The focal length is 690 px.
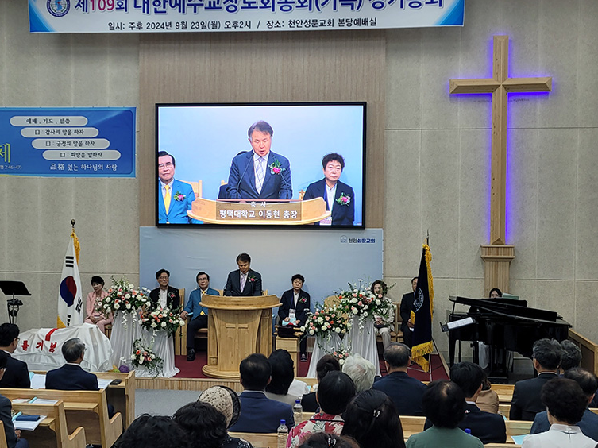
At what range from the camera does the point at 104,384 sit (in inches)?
224

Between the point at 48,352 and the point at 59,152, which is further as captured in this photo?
the point at 59,152

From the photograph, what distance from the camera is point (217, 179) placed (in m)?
9.87

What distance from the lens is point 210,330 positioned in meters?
8.10

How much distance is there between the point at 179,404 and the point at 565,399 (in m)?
4.78

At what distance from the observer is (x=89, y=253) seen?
403 inches

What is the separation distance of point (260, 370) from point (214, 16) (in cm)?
677

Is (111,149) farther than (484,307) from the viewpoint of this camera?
Yes

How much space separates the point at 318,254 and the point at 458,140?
8.33 feet

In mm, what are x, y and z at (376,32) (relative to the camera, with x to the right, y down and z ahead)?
(1086, -2675, 9811)

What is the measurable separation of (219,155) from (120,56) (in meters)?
2.13

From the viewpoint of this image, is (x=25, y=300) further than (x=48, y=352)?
Yes

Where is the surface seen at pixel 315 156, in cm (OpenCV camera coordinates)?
(23, -95, 977)

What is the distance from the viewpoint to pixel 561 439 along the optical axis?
3.35 meters

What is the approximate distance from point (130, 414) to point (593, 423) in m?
3.82

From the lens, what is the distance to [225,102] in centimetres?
991

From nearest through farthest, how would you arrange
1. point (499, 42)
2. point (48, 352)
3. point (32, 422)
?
point (32, 422) < point (48, 352) < point (499, 42)

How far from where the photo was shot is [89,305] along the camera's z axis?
9219mm

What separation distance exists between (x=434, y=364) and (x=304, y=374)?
1972 millimetres

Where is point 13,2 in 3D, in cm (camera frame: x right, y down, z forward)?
(-428, -332, 1025)

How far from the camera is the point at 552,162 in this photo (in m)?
9.72

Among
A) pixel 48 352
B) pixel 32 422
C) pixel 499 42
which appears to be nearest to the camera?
pixel 32 422

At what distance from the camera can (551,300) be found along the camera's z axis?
32.0ft
